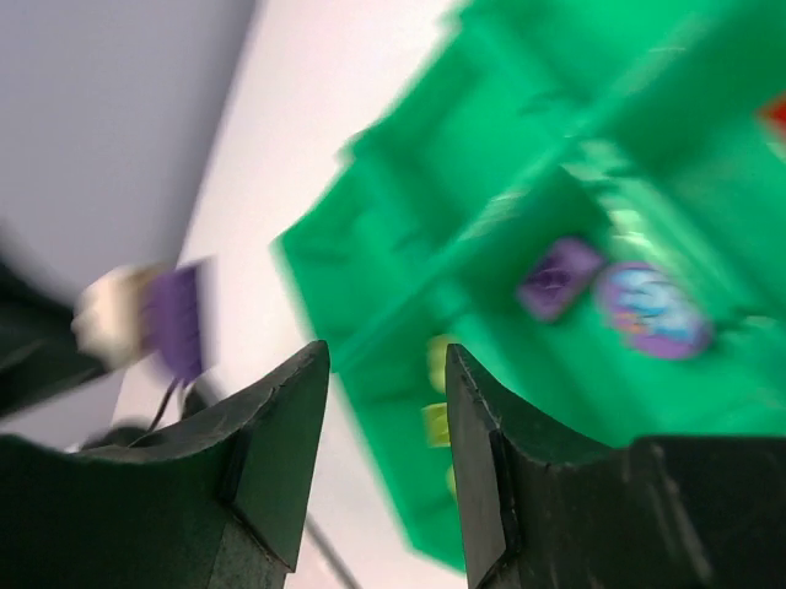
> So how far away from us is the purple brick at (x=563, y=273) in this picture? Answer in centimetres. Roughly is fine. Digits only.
32
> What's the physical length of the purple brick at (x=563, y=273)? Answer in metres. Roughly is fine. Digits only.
0.06
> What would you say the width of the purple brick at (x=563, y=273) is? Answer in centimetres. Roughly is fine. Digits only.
3
